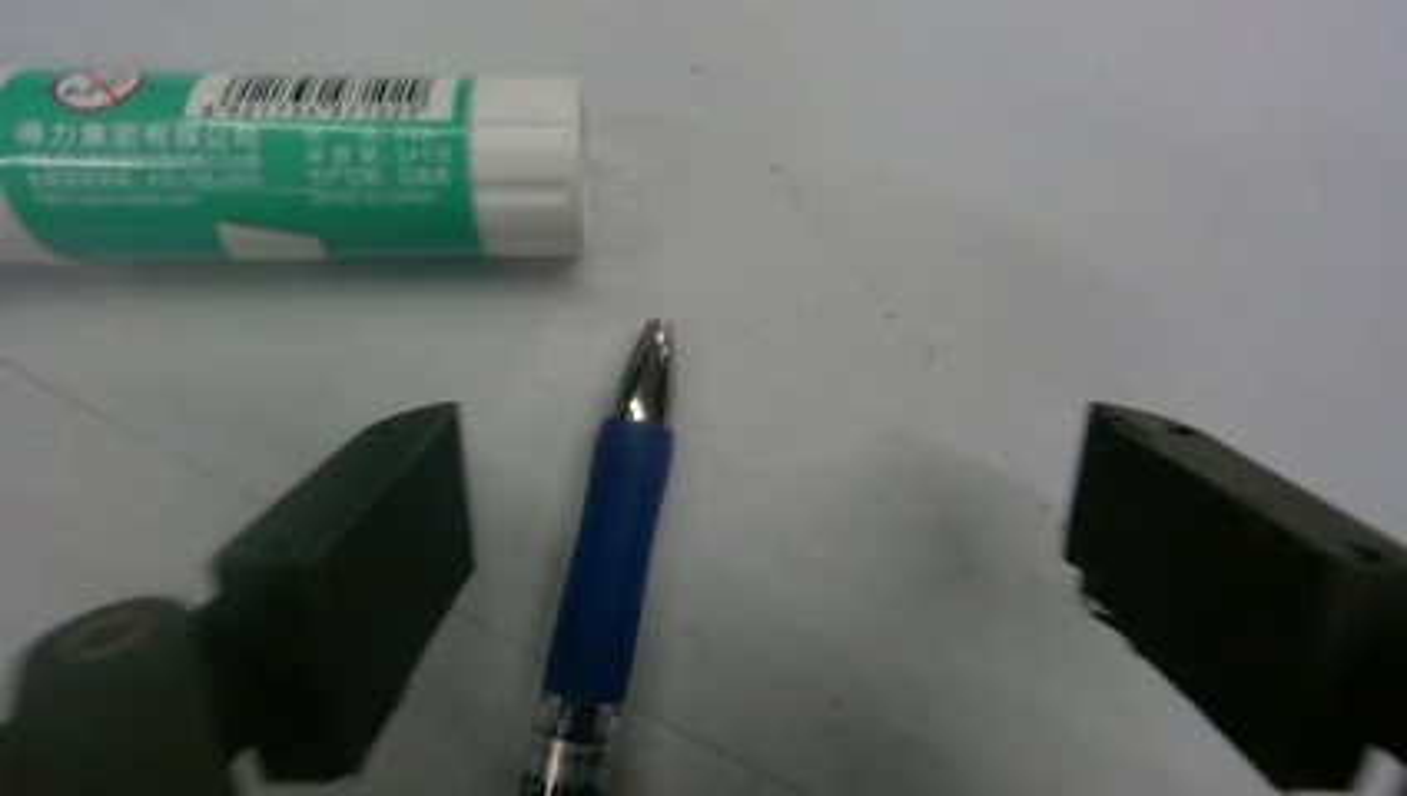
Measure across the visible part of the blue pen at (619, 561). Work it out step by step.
Actual size ≈ 1.1 cm
Edge pixels: (575, 554), (650, 567)
Size in pixels = √((650 − 575)² + (567 − 554)²) = 76 px
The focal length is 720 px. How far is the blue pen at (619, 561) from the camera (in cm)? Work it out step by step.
Distance from the camera = focal length × actual size ÷ size in pixels = 720 × 1.1 ÷ 76 = 10.4 cm
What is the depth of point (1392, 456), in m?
0.127
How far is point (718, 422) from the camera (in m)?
0.116
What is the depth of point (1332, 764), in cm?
6.1
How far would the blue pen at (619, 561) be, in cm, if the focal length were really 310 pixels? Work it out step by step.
Distance from the camera = focal length × actual size ÷ size in pixels = 310 × 1.1 ÷ 76 = 4.5 cm
